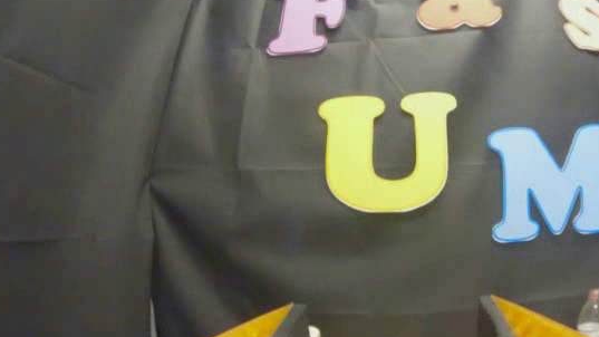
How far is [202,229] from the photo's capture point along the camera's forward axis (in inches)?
38.62

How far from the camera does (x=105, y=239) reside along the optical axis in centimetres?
84.6

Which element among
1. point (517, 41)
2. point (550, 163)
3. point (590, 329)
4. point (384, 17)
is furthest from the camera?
point (384, 17)

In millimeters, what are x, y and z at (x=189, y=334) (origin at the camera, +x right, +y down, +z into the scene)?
(-372, 573, 963)

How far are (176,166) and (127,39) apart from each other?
0.485m

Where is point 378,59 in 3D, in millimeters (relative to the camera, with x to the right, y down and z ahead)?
(216, -353, 953)

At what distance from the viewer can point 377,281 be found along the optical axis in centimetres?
82.6

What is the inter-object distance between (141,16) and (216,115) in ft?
1.618

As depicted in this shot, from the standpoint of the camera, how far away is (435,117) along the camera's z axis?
2.800 feet

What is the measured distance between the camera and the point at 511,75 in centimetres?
81.9

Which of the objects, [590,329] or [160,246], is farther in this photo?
[160,246]

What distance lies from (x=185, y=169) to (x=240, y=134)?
205mm

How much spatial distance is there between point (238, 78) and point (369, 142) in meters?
0.481

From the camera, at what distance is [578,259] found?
2.144ft

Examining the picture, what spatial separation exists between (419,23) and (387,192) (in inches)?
23.07

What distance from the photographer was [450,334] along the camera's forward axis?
0.740 m

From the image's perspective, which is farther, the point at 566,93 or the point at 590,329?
the point at 566,93

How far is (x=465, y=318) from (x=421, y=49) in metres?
0.841

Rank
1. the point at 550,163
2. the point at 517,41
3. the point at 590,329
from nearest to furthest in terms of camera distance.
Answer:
the point at 590,329 < the point at 550,163 < the point at 517,41

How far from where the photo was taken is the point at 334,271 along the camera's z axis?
86.4 centimetres

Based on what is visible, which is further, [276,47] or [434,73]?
[276,47]

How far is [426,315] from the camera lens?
77.1 centimetres

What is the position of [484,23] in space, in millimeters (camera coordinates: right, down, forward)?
(530, -493, 871)
